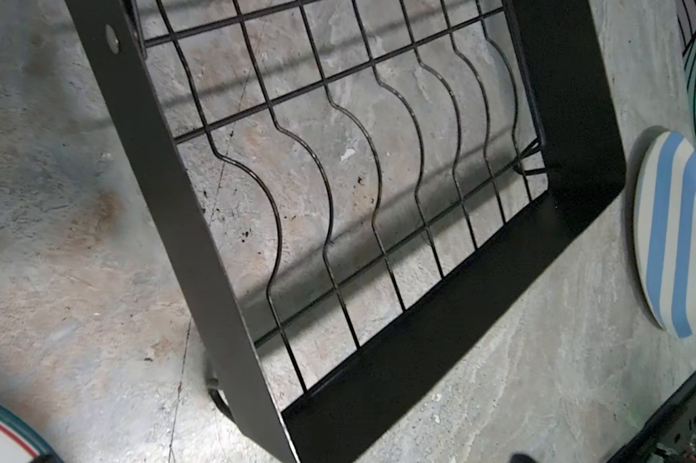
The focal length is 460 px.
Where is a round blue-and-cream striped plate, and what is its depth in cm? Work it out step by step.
Location: (673, 228)
Edges: (666, 132), (683, 337)
Size in pixels = sqrt((683 - 666)^2 + (337 - 132)^2) = 206 px
Physical size ≈ 20.1 cm
Depth = focal length * physical size / size in pixels = 460 * 20.1 / 206 = 44.9 cm
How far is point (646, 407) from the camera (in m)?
0.442
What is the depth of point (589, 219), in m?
0.280
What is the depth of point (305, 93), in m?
0.235
